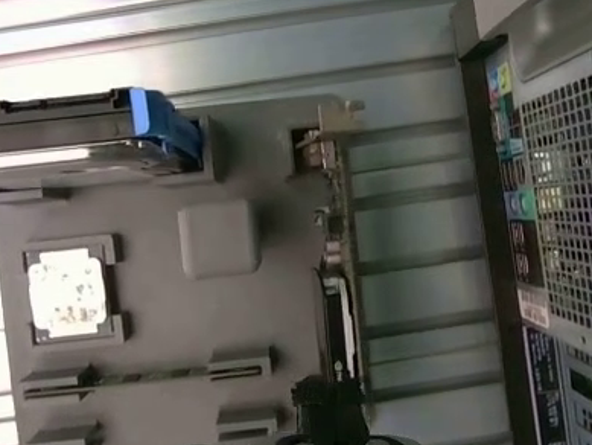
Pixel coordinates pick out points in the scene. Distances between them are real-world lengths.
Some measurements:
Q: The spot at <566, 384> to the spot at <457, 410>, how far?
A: About 2.6 inches
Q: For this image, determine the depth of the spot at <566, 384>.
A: About 13.9 inches
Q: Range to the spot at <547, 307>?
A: About 12.6 inches
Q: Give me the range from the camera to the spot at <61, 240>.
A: About 13.9 inches
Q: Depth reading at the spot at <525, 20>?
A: About 11.2 inches
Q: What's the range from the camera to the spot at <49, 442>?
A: About 13.5 inches
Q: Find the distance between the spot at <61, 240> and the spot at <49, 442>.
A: About 4.6 inches
